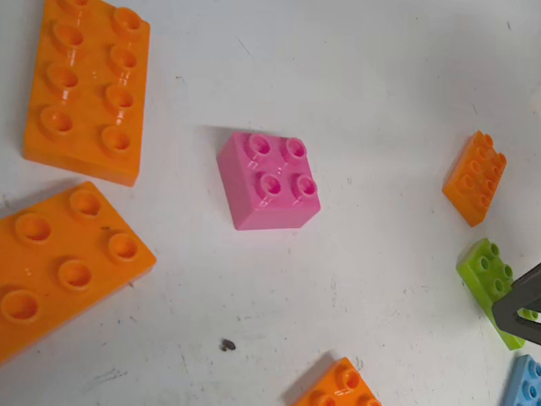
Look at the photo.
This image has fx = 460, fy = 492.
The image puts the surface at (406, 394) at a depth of 20.8 centimeters.
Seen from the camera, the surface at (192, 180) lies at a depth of 20.7 centimeters.
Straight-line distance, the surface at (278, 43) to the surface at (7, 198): 14.3 centimeters.
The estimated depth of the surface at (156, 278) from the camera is 18.3 centimeters.
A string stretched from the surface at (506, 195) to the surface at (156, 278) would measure 25.1 centimeters.
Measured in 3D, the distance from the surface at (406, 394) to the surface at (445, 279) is 7.4 centimeters.
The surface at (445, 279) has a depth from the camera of 25.1 centimeters.
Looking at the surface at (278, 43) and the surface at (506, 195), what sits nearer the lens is the surface at (278, 43).
